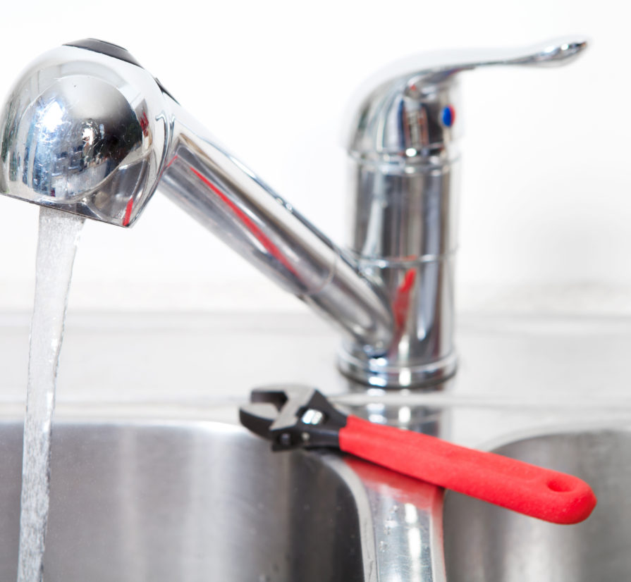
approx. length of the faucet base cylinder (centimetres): 5.5
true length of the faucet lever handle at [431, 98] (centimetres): 10.9
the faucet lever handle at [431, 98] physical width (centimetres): 3.9
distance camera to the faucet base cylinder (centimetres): 55.7
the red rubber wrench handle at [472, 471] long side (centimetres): 10.5
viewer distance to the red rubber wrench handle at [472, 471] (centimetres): 47.6
